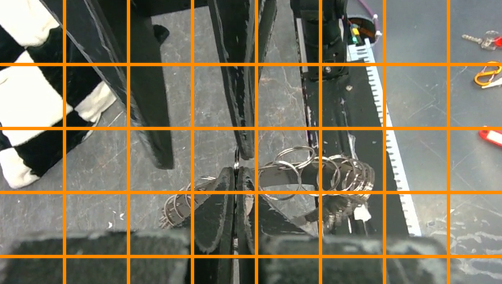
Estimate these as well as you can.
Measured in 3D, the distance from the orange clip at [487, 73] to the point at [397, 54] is 5.4 inches.
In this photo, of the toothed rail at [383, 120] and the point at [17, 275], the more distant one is the toothed rail at [383, 120].
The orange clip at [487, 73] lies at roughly 19.5 inches from the camera.
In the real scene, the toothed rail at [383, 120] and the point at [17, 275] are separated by 20.9 inches, point to point.
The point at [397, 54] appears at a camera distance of 21.9 inches.
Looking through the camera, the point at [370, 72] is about 21.7 inches away.
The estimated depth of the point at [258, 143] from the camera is 21.1 inches.
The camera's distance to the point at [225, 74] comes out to 4.3 inches.
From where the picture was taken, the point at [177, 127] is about 23.4 inches away.
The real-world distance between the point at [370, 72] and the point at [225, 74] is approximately 19.8 inches.
